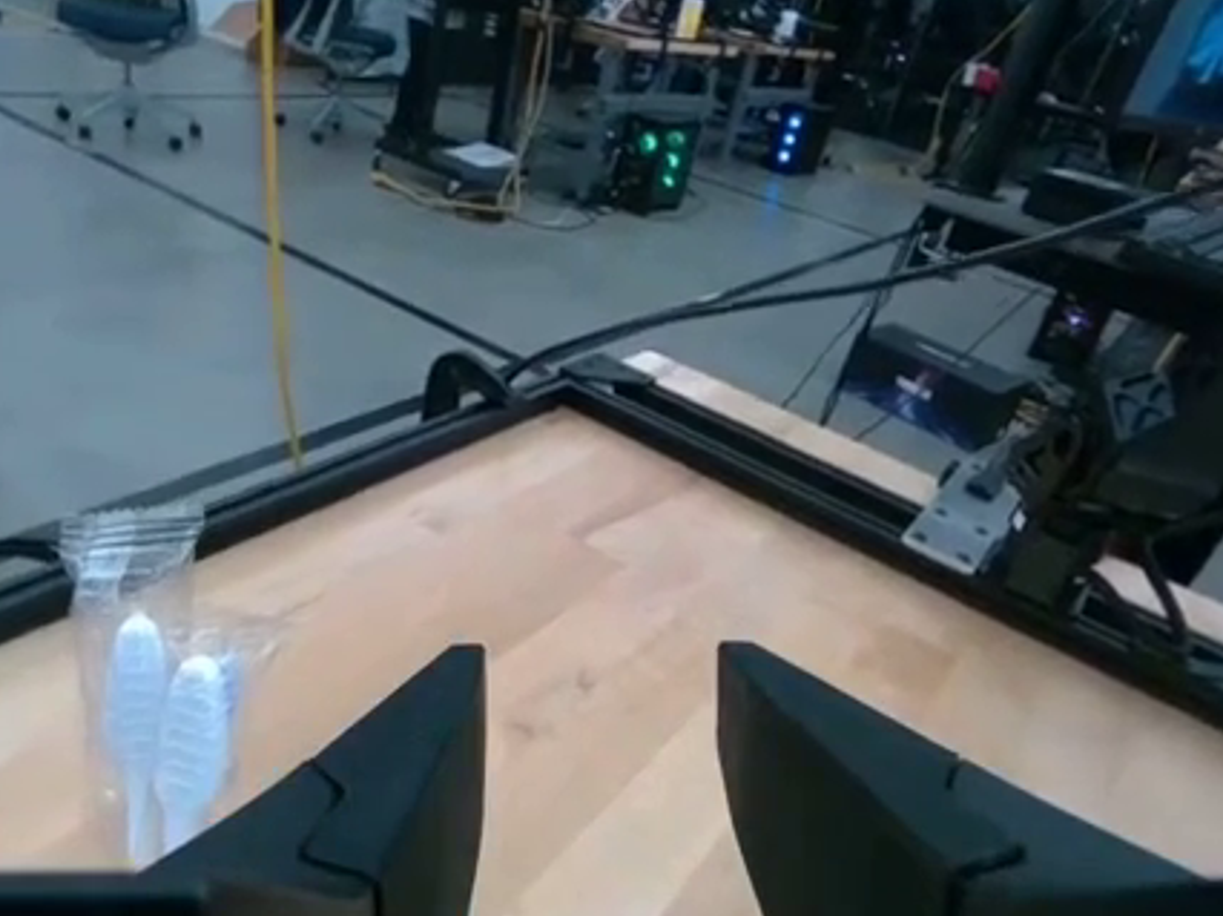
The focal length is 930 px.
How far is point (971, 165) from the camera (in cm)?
116.6
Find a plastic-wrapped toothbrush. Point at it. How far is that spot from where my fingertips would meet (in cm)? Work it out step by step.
Where the fingertips would meet: pixel (596, 673), depth ≈ 11.0 cm
Plastic-wrapped toothbrush: pixel (193, 733), depth ≈ 17.3 cm
Ahead = object depth − fingertip depth = 17.3 − 11.0 = 6.3 cm
Right of the fingertips ≈ -6.9 cm
Down from the fingertips ≈ 2.2 cm
Straight-line distance = √(ahead² + right² + down²) = √(6.3² + (-6.9)² + 2.2²) = 9.6 cm
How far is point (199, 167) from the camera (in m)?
4.191
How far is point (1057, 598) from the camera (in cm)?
58.6
